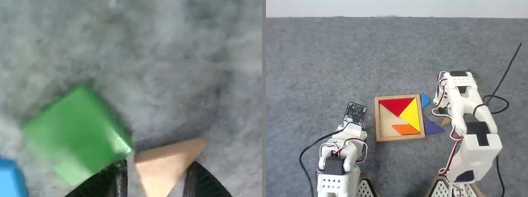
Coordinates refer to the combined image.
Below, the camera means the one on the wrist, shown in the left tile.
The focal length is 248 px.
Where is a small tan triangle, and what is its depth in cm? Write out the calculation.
Position in the image: (163, 167)
Edge pixels: (146, 150), (180, 176)
Apparent span = √((180 - 146)² + (176 - 150)²) = 43 px
True span ≈ 2.0 cm
Distance from the camera = focal length · true span / apparent span = 248 · 2.0 / 43 = 11.5 cm
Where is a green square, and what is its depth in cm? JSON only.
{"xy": [77, 134], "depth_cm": 10.3}
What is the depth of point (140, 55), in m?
0.095
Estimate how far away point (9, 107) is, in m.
0.105
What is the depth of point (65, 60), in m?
0.096
